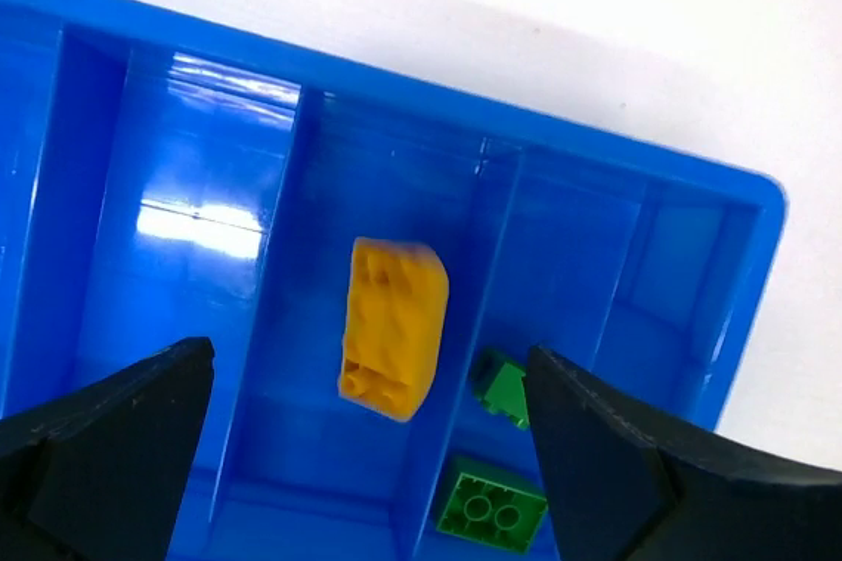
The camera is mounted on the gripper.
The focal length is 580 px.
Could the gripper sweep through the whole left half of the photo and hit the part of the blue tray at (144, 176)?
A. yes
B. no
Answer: A.
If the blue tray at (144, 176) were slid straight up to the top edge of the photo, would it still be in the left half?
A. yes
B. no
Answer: A.
